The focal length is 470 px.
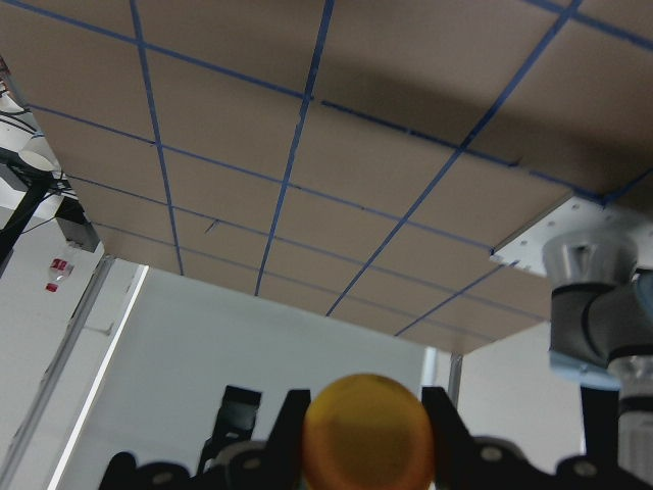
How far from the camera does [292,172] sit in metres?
0.85

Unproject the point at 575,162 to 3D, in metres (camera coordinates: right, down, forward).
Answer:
(0.348, -0.113, 0.674)

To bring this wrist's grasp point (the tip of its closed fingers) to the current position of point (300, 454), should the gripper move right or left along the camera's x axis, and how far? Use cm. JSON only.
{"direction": "left", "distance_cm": 2.0}

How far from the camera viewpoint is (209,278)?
1459 mm

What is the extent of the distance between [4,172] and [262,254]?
68.4 centimetres

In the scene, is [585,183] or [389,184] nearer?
[585,183]

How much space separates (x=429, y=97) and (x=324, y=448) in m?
0.56

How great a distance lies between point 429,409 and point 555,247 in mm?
783

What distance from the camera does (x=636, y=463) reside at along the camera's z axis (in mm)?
570

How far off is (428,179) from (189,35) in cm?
41.8

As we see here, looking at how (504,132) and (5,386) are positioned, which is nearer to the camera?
(504,132)

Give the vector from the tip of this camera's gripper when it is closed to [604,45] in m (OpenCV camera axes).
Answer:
(0.283, -0.272, 0.346)

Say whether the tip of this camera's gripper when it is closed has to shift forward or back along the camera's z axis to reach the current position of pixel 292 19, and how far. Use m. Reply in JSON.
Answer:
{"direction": "forward", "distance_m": 0.402}

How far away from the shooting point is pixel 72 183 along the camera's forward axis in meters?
1.07

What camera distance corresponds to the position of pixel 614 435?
0.73 metres

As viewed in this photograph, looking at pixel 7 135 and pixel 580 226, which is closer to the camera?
pixel 580 226

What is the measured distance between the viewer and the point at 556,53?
0.53 meters

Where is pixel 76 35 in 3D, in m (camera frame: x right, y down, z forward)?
(-0.359, -0.289, 0.656)

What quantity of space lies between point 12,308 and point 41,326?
0.532 feet

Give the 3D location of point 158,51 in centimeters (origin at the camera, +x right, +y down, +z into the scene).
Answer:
(-24.1, -26.4, 65.4)

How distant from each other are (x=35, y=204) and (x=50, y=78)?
0.56m

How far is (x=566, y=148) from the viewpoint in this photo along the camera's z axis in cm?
65.3

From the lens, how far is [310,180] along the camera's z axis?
2.824ft

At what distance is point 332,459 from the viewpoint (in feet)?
0.45

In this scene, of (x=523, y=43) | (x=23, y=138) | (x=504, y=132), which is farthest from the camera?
(x=23, y=138)

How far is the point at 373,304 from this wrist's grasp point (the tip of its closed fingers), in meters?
1.22

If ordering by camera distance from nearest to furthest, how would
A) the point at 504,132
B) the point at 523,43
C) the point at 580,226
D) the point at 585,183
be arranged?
the point at 523,43 → the point at 504,132 → the point at 585,183 → the point at 580,226
